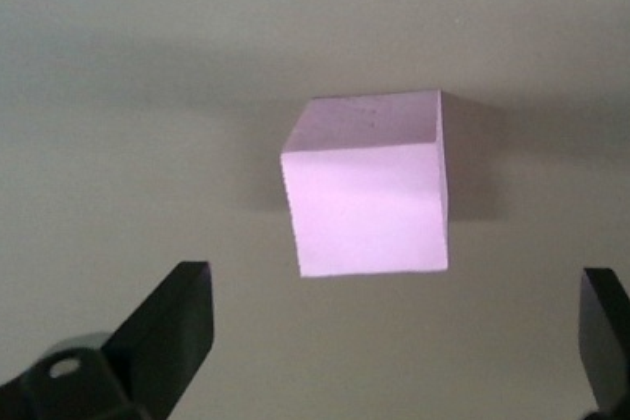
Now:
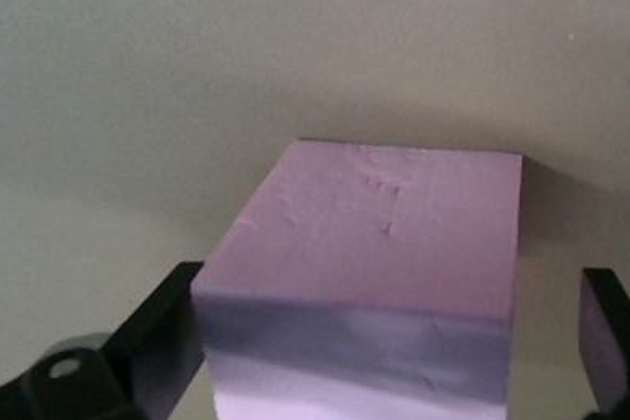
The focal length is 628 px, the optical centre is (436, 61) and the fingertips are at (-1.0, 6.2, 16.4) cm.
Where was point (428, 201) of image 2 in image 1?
[392, 112]
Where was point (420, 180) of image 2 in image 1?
[386, 106]
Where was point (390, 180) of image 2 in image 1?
[369, 108]
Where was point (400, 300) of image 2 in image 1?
[385, 143]
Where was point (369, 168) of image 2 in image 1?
[356, 105]
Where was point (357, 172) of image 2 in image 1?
[351, 107]
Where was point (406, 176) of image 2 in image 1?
[378, 105]
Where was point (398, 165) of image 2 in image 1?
[372, 102]
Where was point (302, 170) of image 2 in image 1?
[320, 110]
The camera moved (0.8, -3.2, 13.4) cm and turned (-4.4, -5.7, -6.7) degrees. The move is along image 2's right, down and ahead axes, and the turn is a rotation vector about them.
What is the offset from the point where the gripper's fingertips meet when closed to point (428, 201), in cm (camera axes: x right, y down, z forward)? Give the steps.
Match in image 1: (392, 112)
Lens distortion: small
Without the rotation = (392, 112) rotated by (4.4, 5.7, 6.7) degrees = (452, 62)
Parallax in y = 62 − 201 = -139 px
Pixels from centre = 62 − 61 = 1 px
Depth = (focal length × move down − pixels from centre × move ahead) ÷ parallax = (628 × (-3.2) − 1 × 13.4) ÷ (-139) = (-2009.6 − 13.4) ÷ (-139) = -2023 ÷ (-139) = 14.6 cm
Right of the camera = (x − centre x) × depth ÷ focal length = (428 − 436) × 14.6 ÷ 628 = -0.2 cm
Down from the camera = (y − centre y) × depth ÷ focal length = (201 − 61) × 14.6 ÷ 628 = 3.3 cm
From the fingertips = (right, down, depth) − fingertips = (-0.2, 3.3, 14.6) − (-1.0, 6.2, 16.4) = (0.8, -2.9, -1.8) cm
Between the fingers? no
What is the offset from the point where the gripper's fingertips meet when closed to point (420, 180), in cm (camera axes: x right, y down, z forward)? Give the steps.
Match in image 1: (386, 106)
Lens distortion: small
Without the rotation = (386, 106) rotated by (4.4, 5.7, 6.7) degrees = (446, 55)
Parallax in y = 55 − 180 = -125 px
Pixels from centre = 55 − 61 = -6 px
Depth = (focal length × move down − pixels from centre × move ahead) ÷ parallax = (628 × (-3.2) − (-6) × 13.4) ÷ (-125) = (-2009.6 − (-80.4)) ÷ (-125) = -1929.2 ÷ (-125) = 15.4 cm
Right of the camera = (x − centre x) × depth ÷ focal length = (420 − 436) × 15.4 ÷ 628 = -0.4 cm
Down from the camera = (y − centre y) × depth ÷ focal length = (180 − 61) × 15.4 ÷ 628 = 2.9 cm
From the fingertips = (right, down, depth) − fingertips = (-0.4, 2.9, 15.4) − (-1.0, 6.2, 16.4) = (0.6, -3.3, -1.0) cm
Between the fingers? no
